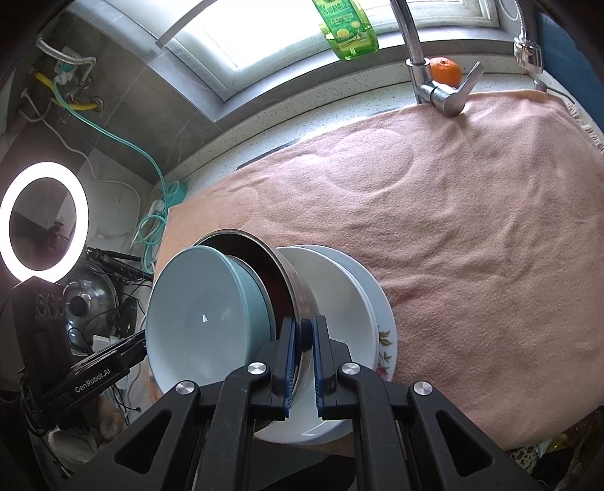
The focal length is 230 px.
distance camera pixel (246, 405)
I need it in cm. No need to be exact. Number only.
6
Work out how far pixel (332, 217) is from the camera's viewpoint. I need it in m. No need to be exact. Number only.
0.26
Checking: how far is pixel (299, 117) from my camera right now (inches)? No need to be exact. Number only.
17
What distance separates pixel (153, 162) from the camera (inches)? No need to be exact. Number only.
17
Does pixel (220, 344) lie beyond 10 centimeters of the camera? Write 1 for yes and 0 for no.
1
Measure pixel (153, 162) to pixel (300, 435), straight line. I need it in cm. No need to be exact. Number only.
58
